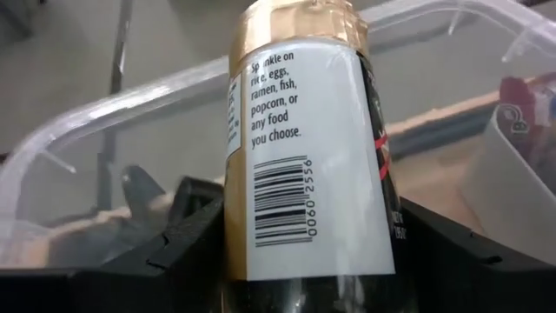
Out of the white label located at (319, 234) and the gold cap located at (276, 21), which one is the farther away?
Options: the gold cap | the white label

the gold cap

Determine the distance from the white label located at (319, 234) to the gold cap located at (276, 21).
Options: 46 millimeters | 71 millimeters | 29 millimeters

71 millimeters

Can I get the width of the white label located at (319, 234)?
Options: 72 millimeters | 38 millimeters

38 millimeters

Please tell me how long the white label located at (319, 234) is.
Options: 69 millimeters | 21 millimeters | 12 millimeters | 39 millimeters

69 millimeters

